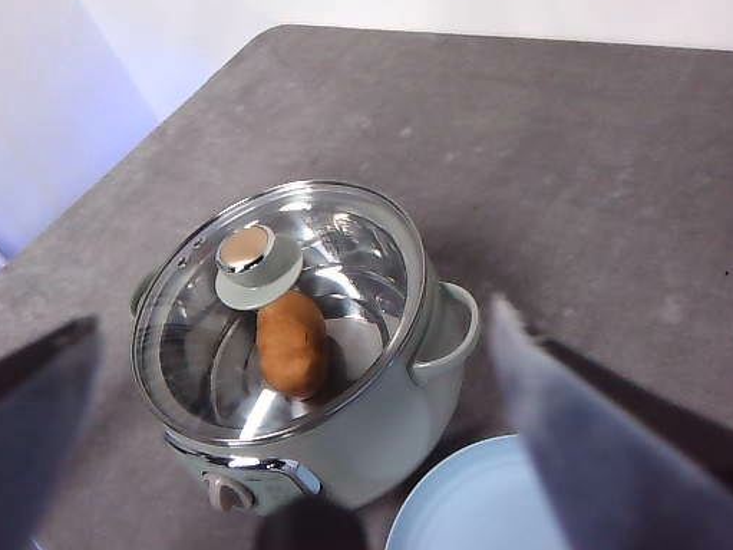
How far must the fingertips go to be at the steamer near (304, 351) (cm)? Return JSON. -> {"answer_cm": 36.9}
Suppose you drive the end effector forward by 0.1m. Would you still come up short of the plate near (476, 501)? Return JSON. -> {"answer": true}
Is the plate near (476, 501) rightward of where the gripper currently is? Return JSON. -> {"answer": true}
